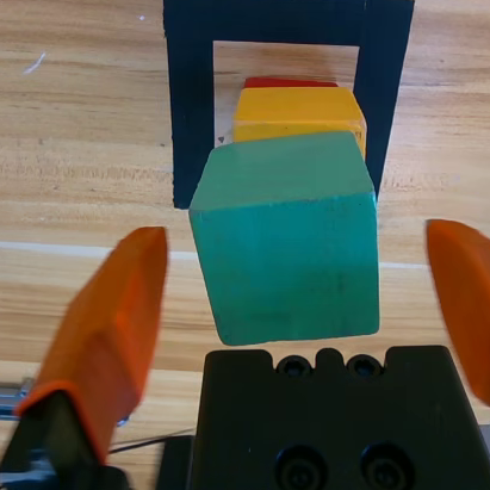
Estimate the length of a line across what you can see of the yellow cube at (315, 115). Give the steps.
Physical size ≈ 4.0 cm
Edge pixels: (237, 106), (364, 121)
Size in pixels = sqrt((364 - 237)^2 + (121 - 106)^2) = 128 px
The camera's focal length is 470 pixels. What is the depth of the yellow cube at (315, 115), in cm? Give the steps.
Depth = focal length * physical size / size in pixels = 470 * 4.0 / 128 = 14.7 cm
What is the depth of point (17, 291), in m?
0.270
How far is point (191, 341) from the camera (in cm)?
28.6
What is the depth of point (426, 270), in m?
0.257
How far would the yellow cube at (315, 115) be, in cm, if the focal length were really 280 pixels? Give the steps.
Depth = focal length * physical size / size in pixels = 280 * 4.0 / 128 = 8.8 cm
